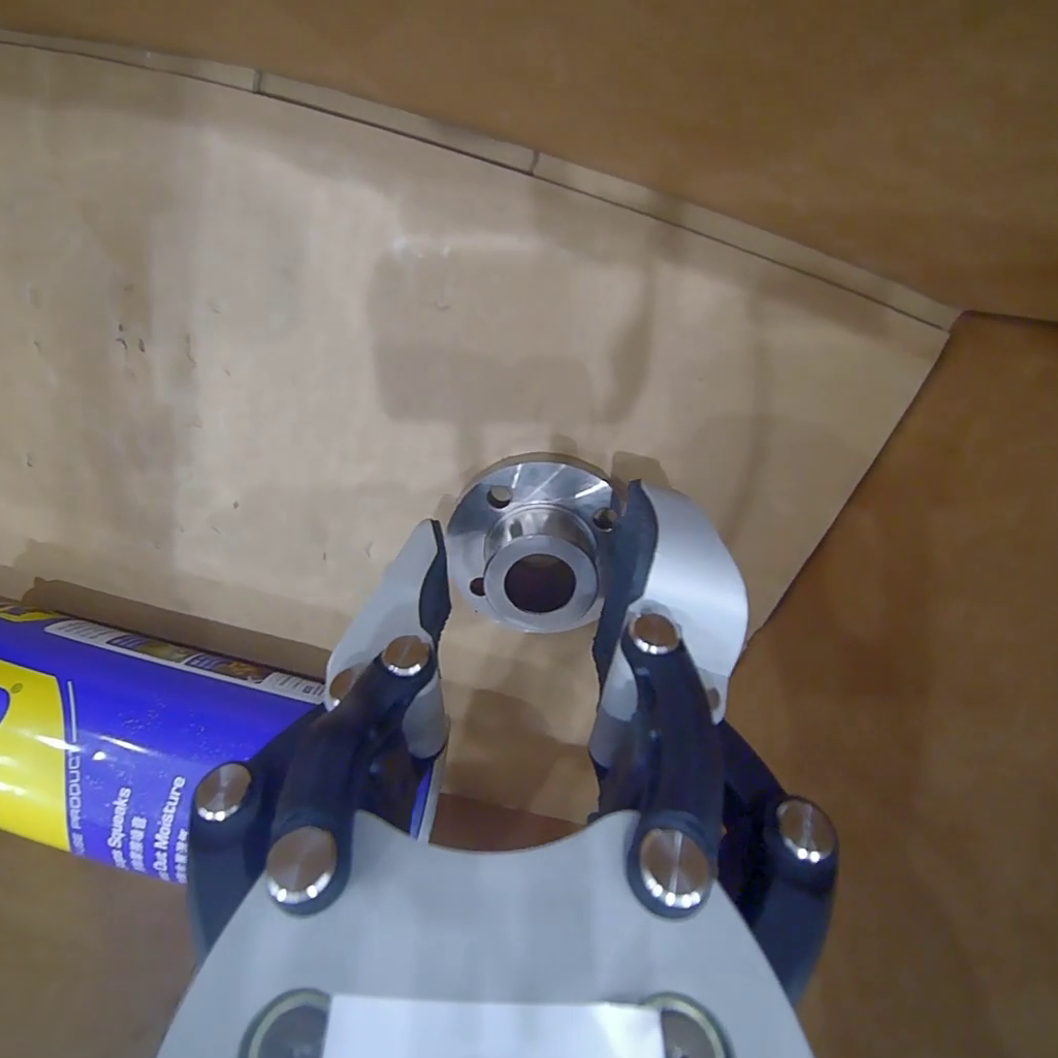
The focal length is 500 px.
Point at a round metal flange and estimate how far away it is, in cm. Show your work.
Position in the image: (530, 527)
Endpoints: (513, 628), (544, 455)
Apparent size = √((544 - 513)² + (628 - 455)²) = 176 px
True size ≈ 4.7 cm
Distance from the camera = focal length × true size / apparent size = 500 × 4.7 / 176 = 13.4 cm
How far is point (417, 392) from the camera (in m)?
0.132
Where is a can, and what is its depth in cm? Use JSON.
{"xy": [75, 736], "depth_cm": 12.3}
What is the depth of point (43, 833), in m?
0.121
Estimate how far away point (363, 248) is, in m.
0.117
